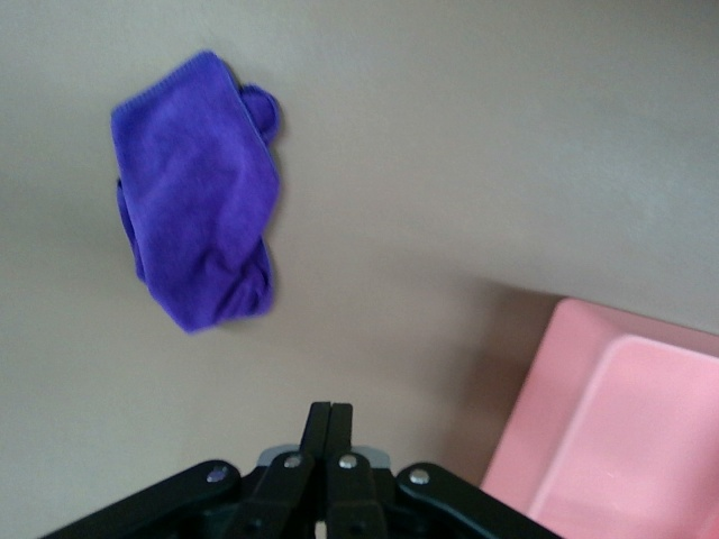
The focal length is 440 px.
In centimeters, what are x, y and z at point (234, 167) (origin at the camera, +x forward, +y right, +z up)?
(33.2, -9.8, 7.9)

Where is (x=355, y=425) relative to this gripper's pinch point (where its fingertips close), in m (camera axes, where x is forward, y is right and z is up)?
(0.244, 0.004, -0.085)

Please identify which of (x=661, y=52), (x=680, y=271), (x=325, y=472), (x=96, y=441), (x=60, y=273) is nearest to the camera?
(x=325, y=472)

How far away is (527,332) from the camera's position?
0.373m

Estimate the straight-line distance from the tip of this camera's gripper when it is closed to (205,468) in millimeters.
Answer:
62

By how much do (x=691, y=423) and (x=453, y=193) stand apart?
305 millimetres

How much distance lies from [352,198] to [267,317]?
5.04 inches

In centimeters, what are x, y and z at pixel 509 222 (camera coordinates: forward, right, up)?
(34.8, 11.8, 3.9)

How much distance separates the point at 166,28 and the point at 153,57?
24 mm

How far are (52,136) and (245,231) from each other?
176 mm

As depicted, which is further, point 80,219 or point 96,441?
point 96,441

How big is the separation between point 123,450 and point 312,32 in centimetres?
42.3

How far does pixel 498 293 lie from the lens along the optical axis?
0.365 m

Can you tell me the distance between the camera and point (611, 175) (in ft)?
1.098

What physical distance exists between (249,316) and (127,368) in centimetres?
13.8

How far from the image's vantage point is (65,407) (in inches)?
16.42

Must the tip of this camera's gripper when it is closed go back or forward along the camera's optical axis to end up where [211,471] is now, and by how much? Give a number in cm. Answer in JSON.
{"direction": "back", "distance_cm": 5.4}

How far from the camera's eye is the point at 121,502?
0.098m

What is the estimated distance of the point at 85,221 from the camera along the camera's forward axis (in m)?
0.366

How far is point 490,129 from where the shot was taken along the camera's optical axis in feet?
1.082

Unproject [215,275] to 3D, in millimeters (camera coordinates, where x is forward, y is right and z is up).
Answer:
(346, -117, -4)

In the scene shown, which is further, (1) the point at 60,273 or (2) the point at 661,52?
(1) the point at 60,273

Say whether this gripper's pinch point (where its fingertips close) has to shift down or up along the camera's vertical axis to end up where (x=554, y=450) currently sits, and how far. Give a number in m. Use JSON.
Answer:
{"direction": "down", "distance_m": 0.062}

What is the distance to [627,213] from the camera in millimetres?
342

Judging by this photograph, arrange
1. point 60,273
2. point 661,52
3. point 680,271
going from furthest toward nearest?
1. point 60,273
2. point 680,271
3. point 661,52

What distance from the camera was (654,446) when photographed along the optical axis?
0.397 metres

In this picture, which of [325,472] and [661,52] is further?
[661,52]
